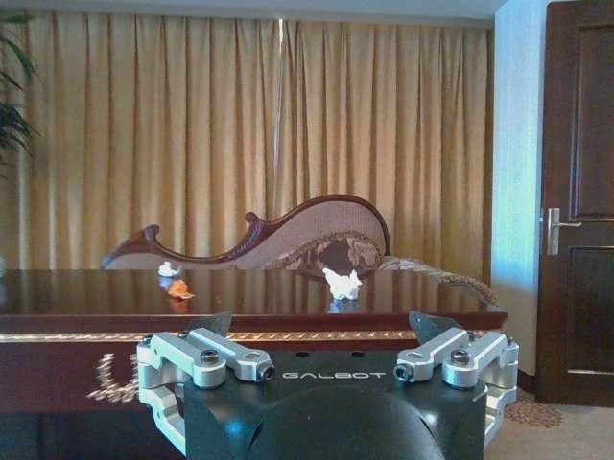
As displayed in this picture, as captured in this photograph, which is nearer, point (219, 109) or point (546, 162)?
point (546, 162)

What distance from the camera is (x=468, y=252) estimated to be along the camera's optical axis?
9.309 ft

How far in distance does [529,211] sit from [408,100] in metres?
1.224

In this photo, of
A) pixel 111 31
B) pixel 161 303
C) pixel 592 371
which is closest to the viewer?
pixel 161 303

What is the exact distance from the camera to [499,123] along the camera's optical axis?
2.320 m

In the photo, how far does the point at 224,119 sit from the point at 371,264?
151.4 cm

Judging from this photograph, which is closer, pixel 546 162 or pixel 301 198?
pixel 546 162

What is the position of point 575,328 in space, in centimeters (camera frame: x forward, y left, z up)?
(187.6, -137.4, -48.4)

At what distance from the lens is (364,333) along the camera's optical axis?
0.577 m

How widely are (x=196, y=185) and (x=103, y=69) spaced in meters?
1.021

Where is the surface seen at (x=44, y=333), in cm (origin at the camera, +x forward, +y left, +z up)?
(55.2, 38.4, -15.0)

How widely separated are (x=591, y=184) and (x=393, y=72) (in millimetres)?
1513

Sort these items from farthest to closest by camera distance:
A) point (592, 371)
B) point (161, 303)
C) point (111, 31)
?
point (111, 31), point (592, 371), point (161, 303)

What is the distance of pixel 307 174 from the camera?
8.979ft

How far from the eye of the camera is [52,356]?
21.88 inches

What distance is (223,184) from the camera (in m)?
2.672

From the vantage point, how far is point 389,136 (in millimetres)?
2754

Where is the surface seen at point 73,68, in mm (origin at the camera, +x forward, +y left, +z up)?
(2564, 1583, 1134)

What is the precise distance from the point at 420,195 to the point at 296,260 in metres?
1.335

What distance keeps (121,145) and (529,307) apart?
2751 mm

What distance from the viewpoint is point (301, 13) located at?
8.421 ft

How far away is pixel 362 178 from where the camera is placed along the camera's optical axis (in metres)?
2.770

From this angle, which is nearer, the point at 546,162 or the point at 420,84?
the point at 546,162
